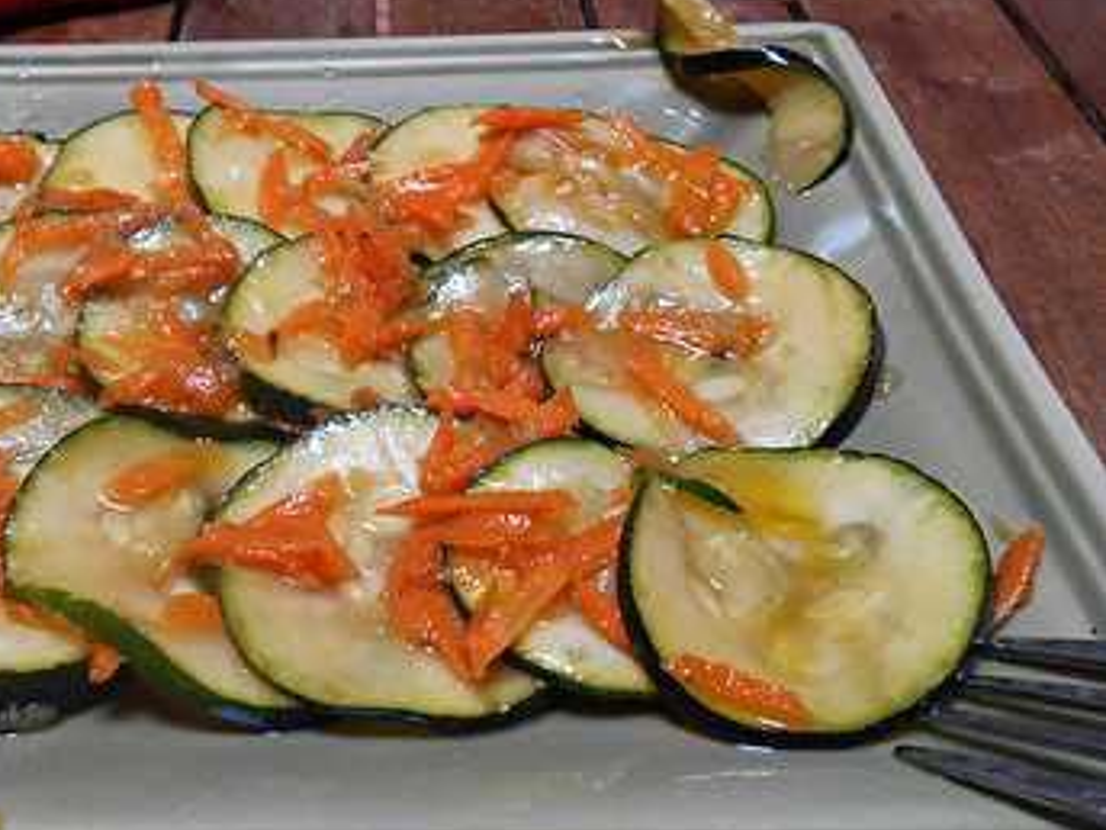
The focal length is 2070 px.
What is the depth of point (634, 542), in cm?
26.1
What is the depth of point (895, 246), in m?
0.32
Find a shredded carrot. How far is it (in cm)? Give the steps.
Pixel: (281, 538)
Edges: (178, 551), (332, 532)
Size in pixels = sqrt((332 - 178)^2 + (551 - 532)^2) = 155 px
Actual size: about 2.0 cm
Depth = focal length * actual size / size in pixels = 2070 * 2.0 / 155 = 26.7 cm
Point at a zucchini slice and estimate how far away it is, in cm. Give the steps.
Pixel: (802, 590)
Edges: (622, 590), (985, 590)
Size in pixels = 985 - 622 = 363 px
Actual size: about 4.7 cm
Depth = focal length * actual size / size in pixels = 2070 * 4.7 / 363 = 26.8 cm
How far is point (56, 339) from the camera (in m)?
0.32
